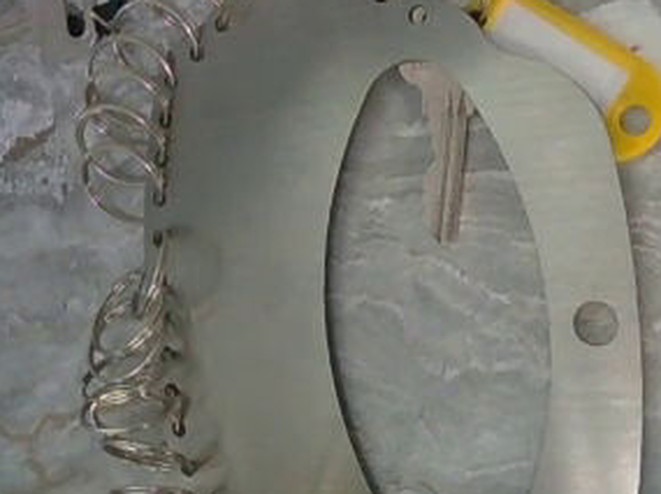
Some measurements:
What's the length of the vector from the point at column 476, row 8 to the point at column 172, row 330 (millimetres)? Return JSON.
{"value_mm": 109}
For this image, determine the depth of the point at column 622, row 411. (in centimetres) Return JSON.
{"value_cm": 18.1}
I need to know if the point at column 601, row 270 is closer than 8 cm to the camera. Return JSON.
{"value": false}
